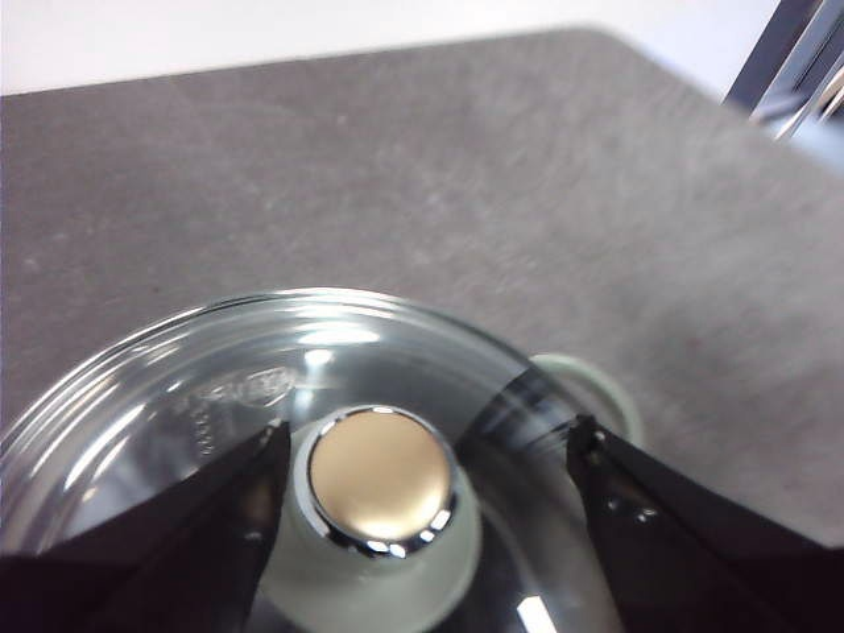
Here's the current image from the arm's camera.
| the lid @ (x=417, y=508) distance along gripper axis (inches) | 0.8 |
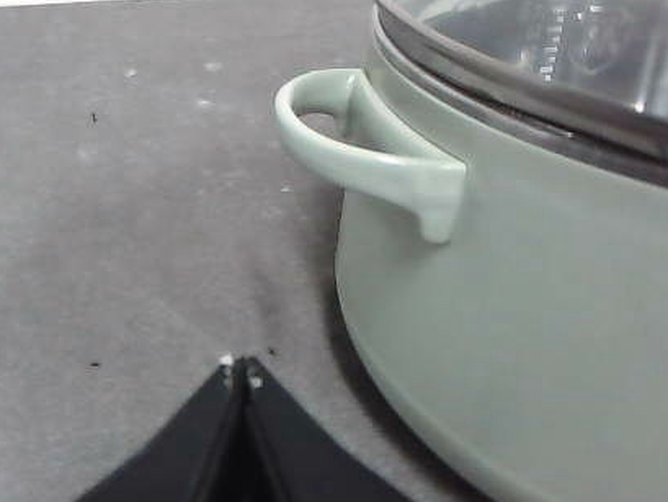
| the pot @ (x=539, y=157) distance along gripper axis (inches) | 2.1 |
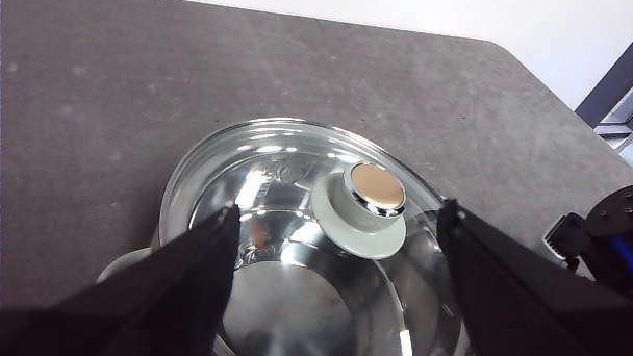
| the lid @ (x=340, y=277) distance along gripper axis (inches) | 10.1 |
